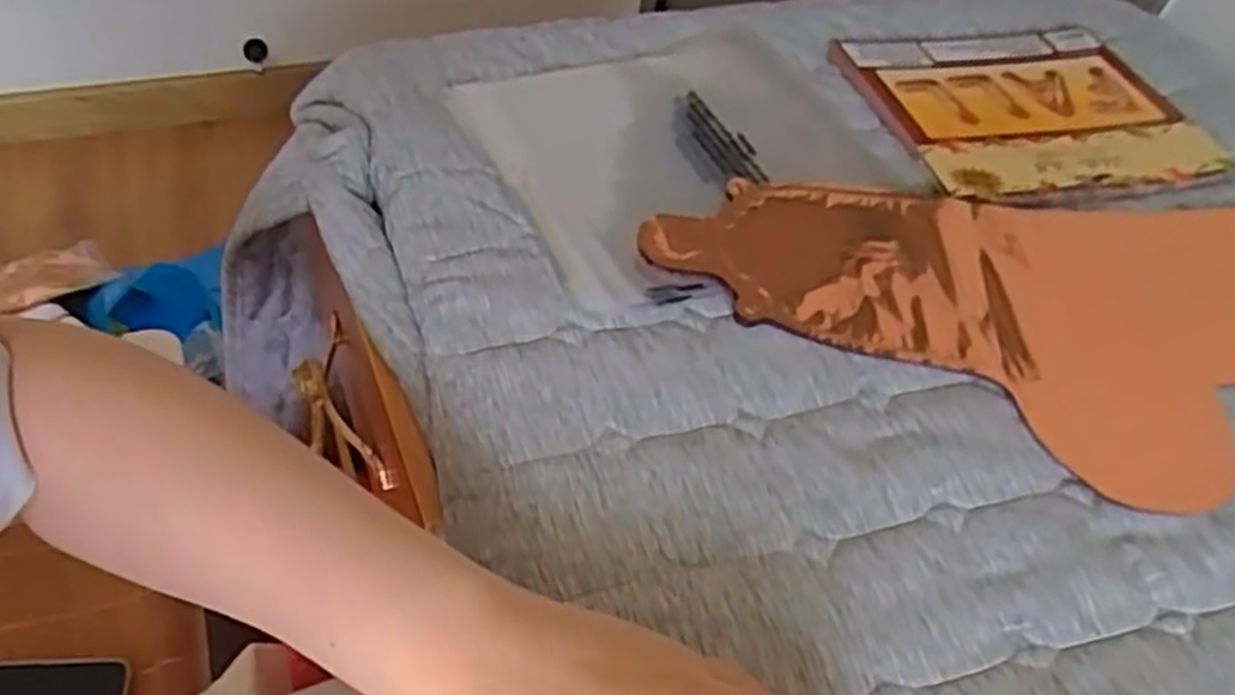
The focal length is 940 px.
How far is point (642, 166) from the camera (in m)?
0.53
